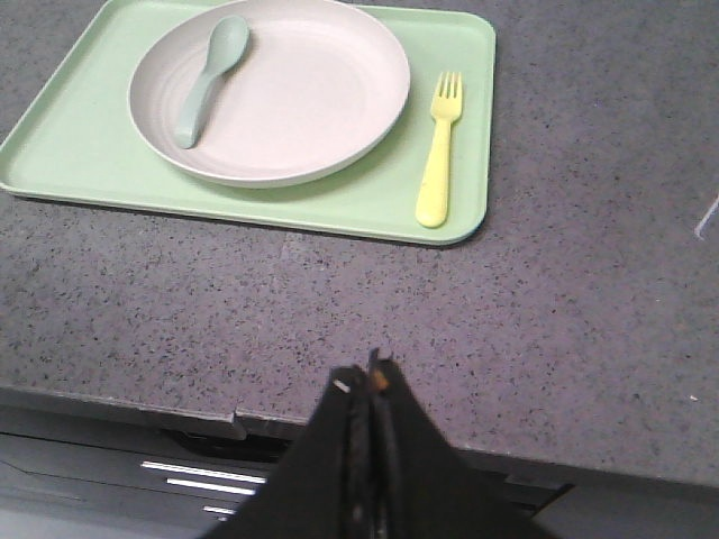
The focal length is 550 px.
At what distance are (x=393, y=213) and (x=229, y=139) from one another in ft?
0.49

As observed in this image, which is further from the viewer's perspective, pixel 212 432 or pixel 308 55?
pixel 308 55

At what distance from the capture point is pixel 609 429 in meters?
0.31

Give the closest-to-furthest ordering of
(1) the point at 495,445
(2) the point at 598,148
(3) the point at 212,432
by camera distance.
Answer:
(1) the point at 495,445 < (3) the point at 212,432 < (2) the point at 598,148

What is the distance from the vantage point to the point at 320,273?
0.38 metres

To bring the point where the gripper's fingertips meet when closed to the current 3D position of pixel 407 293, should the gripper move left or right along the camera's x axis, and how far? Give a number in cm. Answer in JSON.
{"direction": "right", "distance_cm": 3.1}

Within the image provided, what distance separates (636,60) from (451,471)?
1.691 ft

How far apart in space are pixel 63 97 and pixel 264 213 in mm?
229

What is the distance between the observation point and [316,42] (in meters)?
0.52

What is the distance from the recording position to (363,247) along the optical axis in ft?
1.27

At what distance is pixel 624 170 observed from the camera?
0.42 meters

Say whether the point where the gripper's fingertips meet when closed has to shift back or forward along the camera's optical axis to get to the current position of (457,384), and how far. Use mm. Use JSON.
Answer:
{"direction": "forward", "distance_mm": 213}

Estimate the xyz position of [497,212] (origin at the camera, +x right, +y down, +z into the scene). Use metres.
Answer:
(0.102, -0.032, 0.401)

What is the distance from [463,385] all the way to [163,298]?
202mm

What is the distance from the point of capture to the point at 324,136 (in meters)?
0.45

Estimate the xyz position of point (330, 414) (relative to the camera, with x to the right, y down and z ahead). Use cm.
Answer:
(-0.4, 2.6, 9.1)

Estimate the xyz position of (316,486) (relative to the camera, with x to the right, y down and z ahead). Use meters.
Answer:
(-0.005, 0.030, 0.072)

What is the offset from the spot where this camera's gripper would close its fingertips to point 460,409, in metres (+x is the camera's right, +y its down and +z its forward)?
(0.057, 0.057, 0.205)

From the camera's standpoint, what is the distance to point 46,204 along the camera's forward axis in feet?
1.37

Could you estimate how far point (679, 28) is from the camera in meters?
0.51

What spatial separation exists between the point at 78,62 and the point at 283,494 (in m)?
0.54

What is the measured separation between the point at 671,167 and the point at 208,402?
1.208 ft

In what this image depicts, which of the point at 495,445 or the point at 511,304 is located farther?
the point at 511,304

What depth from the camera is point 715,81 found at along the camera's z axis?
1.540ft

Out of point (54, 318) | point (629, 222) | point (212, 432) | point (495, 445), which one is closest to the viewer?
point (495, 445)

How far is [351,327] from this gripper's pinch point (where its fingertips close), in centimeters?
23.7

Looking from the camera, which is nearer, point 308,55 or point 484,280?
point 484,280
